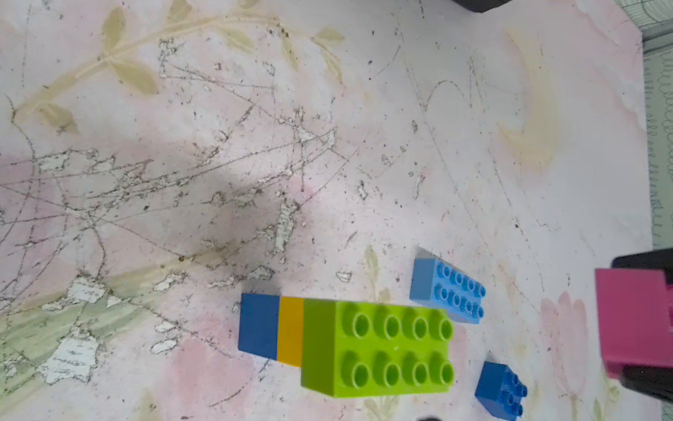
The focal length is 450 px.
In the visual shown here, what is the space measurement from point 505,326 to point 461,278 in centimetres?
11.2

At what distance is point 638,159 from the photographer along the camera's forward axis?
767 millimetres

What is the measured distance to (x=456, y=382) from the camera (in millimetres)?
413

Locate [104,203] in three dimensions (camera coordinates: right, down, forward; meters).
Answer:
(-0.122, -0.004, 0.218)

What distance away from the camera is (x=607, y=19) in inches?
29.91

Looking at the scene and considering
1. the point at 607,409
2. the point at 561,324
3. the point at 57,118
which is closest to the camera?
the point at 57,118

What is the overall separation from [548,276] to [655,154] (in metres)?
0.476

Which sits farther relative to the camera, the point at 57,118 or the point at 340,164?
the point at 340,164

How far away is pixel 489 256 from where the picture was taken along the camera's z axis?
1.537 ft

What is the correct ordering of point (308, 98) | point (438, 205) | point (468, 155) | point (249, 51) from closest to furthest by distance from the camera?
point (249, 51), point (308, 98), point (438, 205), point (468, 155)

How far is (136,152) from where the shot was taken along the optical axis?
0.233m

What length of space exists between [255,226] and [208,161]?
1.94 inches

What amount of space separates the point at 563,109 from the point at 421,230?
31.7 cm

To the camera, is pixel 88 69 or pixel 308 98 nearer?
pixel 88 69

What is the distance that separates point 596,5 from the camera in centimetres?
73.6

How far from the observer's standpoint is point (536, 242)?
1.747 ft

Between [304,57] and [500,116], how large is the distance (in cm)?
26.0

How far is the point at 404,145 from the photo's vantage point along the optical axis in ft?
1.309

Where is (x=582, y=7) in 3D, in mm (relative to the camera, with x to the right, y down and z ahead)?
(321, -261, 700)

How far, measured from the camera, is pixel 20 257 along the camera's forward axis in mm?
188

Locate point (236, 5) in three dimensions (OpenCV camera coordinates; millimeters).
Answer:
(-67, -128, 291)

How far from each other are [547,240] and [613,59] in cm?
35.4

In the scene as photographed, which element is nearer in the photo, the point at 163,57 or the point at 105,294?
the point at 105,294
